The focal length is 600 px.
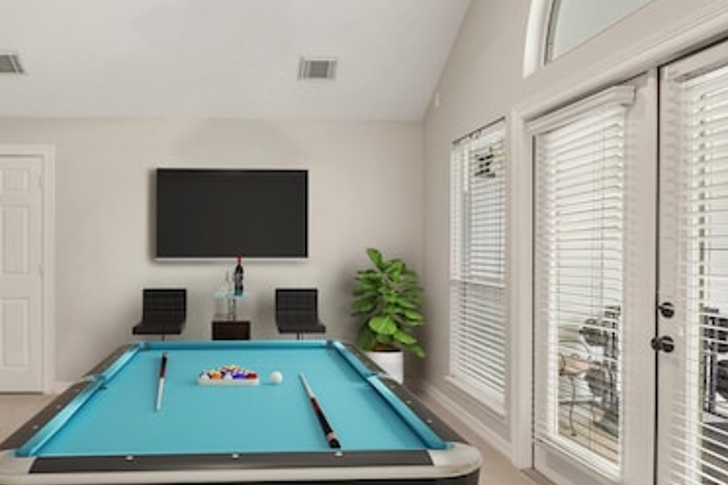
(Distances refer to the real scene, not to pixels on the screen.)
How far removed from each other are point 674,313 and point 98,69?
4.24 metres

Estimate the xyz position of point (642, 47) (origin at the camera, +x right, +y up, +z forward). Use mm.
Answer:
(1092, 779, 2658)

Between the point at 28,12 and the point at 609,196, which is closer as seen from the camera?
the point at 609,196

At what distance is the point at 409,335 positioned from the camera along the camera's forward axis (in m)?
5.13

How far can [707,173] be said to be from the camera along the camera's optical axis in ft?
8.08

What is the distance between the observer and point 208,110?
509 centimetres

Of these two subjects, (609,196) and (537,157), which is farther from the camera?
(537,157)

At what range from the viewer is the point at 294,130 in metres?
5.35

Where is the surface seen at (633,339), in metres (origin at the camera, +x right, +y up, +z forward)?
(1.13, -0.42, 2.80)

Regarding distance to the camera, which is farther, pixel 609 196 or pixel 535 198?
pixel 535 198

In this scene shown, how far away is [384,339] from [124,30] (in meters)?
3.17

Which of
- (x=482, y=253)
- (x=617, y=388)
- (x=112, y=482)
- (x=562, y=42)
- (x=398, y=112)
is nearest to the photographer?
(x=112, y=482)

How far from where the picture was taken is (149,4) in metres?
4.19

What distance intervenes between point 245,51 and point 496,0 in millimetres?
1860

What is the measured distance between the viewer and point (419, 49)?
4855 millimetres

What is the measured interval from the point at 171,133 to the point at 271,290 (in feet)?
5.40

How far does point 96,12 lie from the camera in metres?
4.17

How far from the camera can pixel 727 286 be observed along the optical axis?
2377mm

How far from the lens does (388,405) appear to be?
79.4 inches

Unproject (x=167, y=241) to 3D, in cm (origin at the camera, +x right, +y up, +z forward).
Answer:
(-172, 1, 499)

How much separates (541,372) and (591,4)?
6.35 ft

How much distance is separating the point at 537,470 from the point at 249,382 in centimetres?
203

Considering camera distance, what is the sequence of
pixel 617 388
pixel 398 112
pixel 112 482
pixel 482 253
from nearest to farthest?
pixel 112 482 → pixel 617 388 → pixel 482 253 → pixel 398 112
